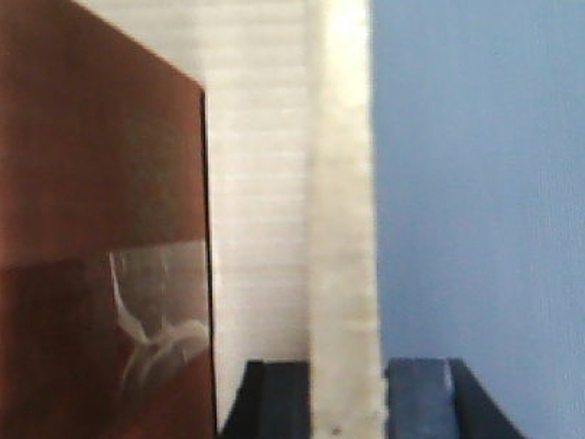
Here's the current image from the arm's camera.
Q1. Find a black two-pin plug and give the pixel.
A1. black two-pin plug not visible

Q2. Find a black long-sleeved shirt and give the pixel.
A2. not found

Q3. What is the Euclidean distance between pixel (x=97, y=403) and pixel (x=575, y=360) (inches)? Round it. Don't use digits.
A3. twelve inches

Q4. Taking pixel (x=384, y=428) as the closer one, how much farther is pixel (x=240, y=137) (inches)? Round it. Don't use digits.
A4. seven inches

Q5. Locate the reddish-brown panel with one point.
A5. (x=67, y=254)

